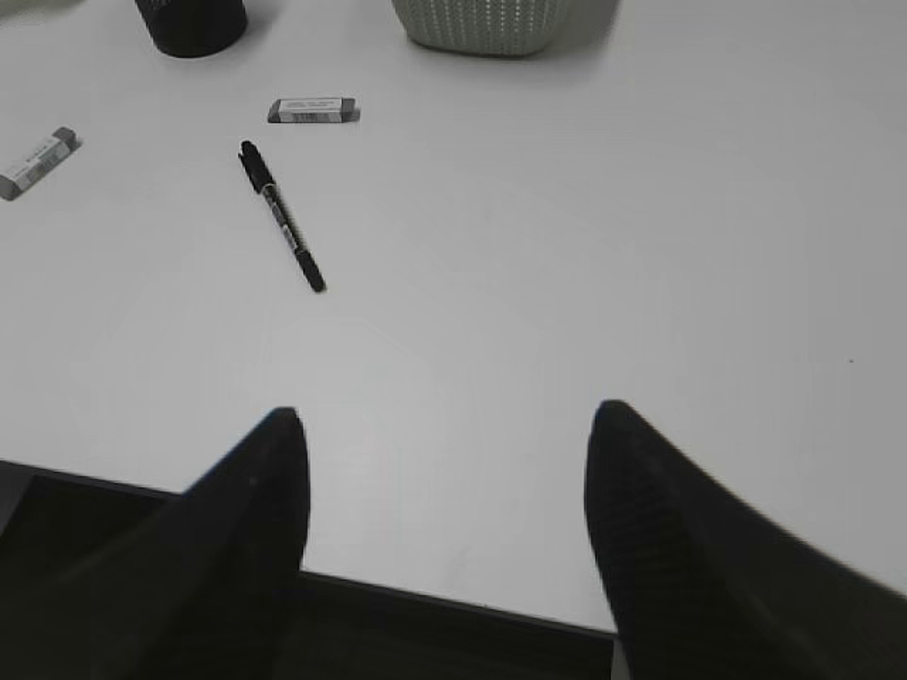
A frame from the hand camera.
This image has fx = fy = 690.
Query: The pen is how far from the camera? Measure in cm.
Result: 43.9 centimeters
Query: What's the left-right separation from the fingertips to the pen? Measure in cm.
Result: left 9.9 centimeters
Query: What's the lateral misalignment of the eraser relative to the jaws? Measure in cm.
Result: left 8.8 centimeters
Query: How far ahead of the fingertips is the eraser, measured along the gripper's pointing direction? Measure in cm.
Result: 41.2 centimeters
